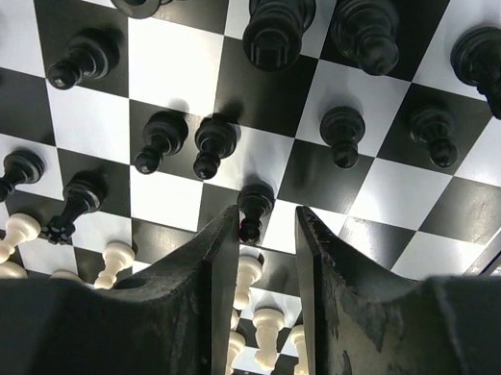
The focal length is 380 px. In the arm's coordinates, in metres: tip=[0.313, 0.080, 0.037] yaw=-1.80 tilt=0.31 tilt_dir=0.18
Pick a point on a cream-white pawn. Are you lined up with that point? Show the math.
Cream-white pawn: pixel (22, 229)
Spot straight below the gripper: (264, 217)
Gap right in the image ≈ -0.120 m
Gap up in the image ≈ -0.025 m
Image right, in the arm's axes = (cos(yaw), sin(yaw)) = (cos(-1.80), sin(-1.80)) = (-0.227, -0.974)
Image up, in the arm's axes = (-sin(yaw), cos(yaw)) = (0.974, -0.227)
Move = gap right * image right + gap up * image up = -0.120 * (-0.227, -0.974) + (-0.025) * (0.974, -0.227) = (0.003, 0.123) m
New position = tip + move = (0.313, 0.080) + (0.003, 0.123) = (0.316, 0.203) m
Distance to move = sqrt(0.003^2 + 0.123^2) = 0.123 m
Lined up (within 0.02 m)? 0.123 >= 0.02, so no
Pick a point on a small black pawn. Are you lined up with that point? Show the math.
Small black pawn: pixel (343, 126)
Spot straight below the gripper: (264, 217)
Gap right in the image ≈ 0.027 m
Gap up in the image ≈ 0.040 m
Image right, in the arm's axes = (cos(yaw), sin(yaw)) = (cos(-1.80), sin(-1.80)) = (-0.227, -0.974)
Image up, in the arm's axes = (-sin(yaw), cos(yaw)) = (0.974, -0.227)
Move = gap right * image right + gap up * image up = 0.027 * (-0.227, -0.974) + 0.040 * (0.974, -0.227) = (0.033, -0.035) m
New position = tip + move = (0.313, 0.080) + (0.033, -0.035) = (0.346, 0.045) m
Distance to move = sqrt(0.033^2 + (-0.035)^2) = 0.048 m
Lined up (within 0.02 m)? 0.048 >= 0.02, so no
